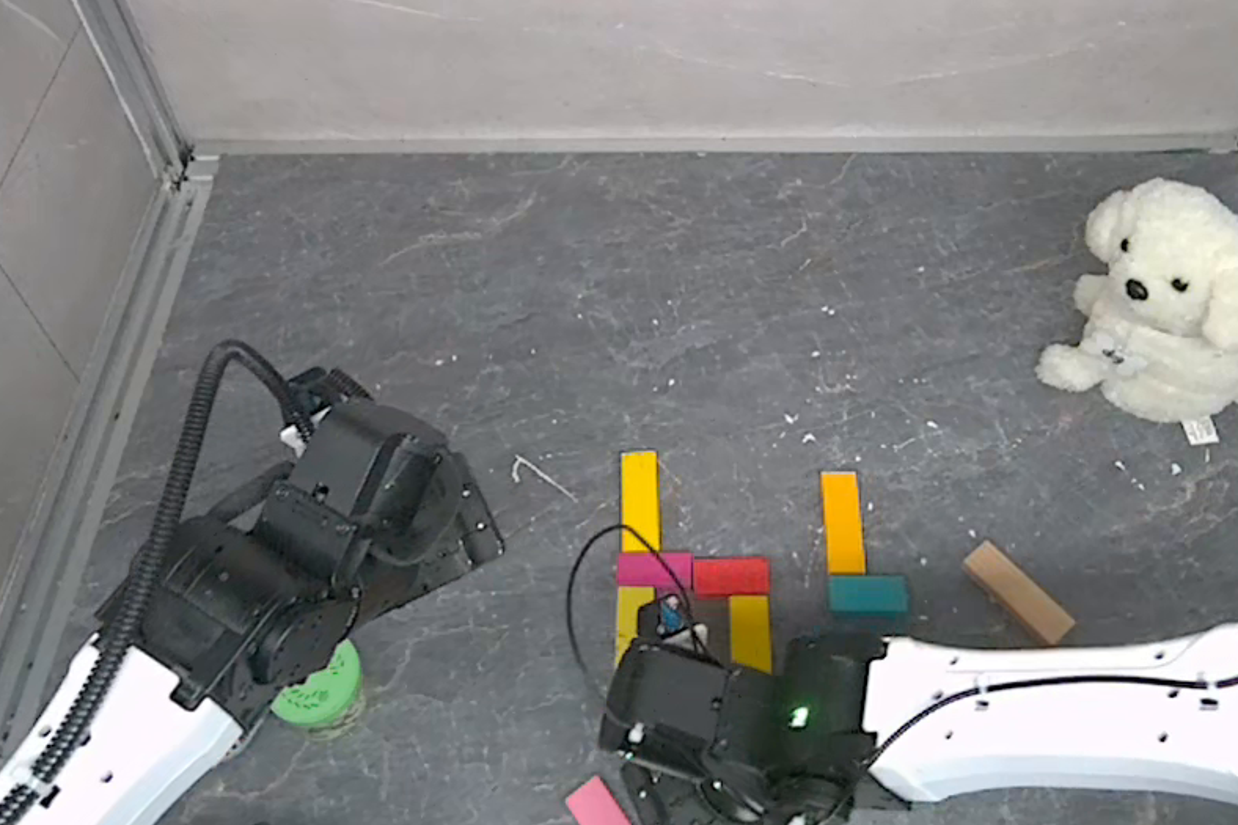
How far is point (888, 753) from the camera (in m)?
0.53
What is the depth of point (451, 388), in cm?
104.7
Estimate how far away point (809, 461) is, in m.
0.99
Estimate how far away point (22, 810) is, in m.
0.44
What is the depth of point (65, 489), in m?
1.04
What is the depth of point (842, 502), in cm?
95.7
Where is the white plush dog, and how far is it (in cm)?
(1177, 318), 91.0 cm
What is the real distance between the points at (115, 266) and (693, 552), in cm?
68.6
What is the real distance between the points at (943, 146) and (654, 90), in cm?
32.2
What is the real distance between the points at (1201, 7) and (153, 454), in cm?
107.5
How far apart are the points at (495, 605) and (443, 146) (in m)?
0.54
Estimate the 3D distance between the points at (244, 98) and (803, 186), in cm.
60.3
